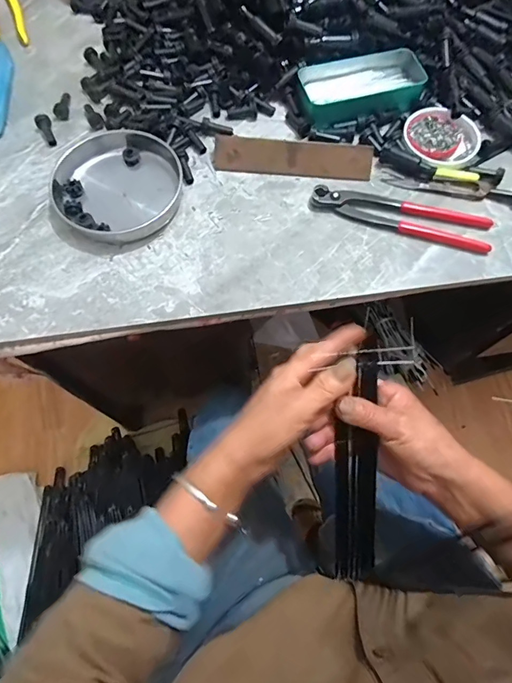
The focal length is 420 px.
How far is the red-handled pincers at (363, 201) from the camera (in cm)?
45.7
